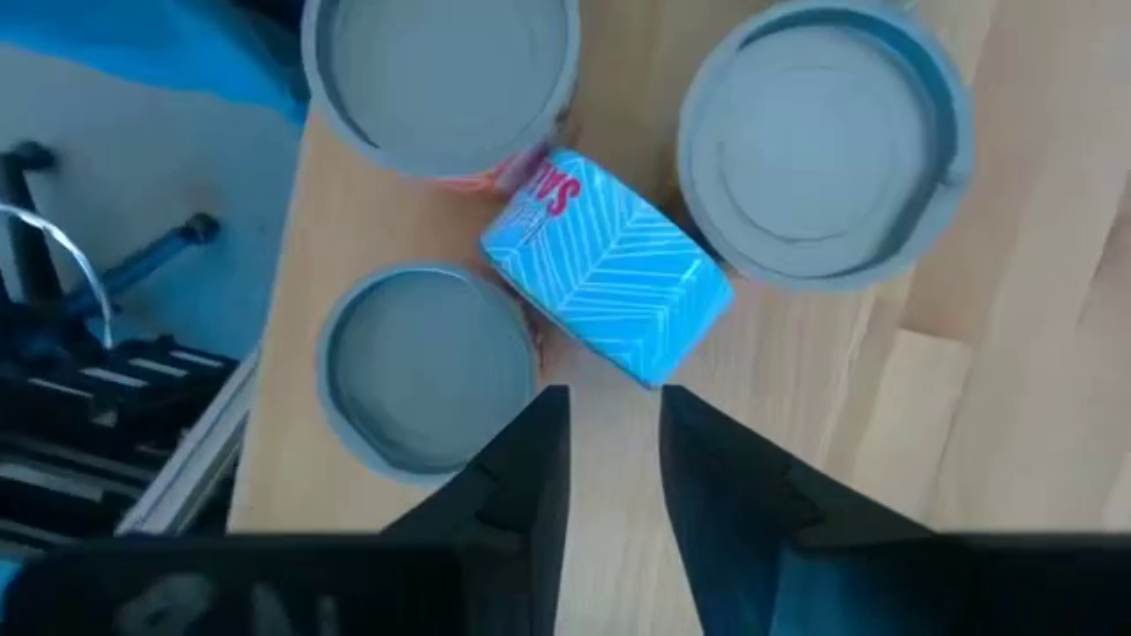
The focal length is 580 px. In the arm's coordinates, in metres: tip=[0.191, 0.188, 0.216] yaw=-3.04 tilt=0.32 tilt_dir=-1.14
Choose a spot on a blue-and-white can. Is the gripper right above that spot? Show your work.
Blue-and-white can: pixel (610, 271)
Going straight down, the gripper lands at: (623, 388)
Gap right in the picture ≈ -0.003 m
Gap up in the picture ≈ 0.027 m
Picture right, in the arm's axes = (cos(yaw), sin(yaw)) = (cos(-3.04), sin(-3.04)) = (-0.995, -0.101)
Picture up, in the arm's axes = (-sin(yaw), cos(yaw)) = (0.101, -0.995)
Move = gap right × picture right + gap up × picture up = -0.003 × (-0.995, -0.101) + 0.027 × (0.101, -0.995) = (0.006, -0.027) m
Goal = tip + move = (0.191, 0.188) + (0.006, -0.027) = (0.197, 0.161) m
Distance to move = √(0.006² + (-0.027)²) = 0.028 m
Lined up (within 0.02 m)? 0.028 ≥ 0.02, so no
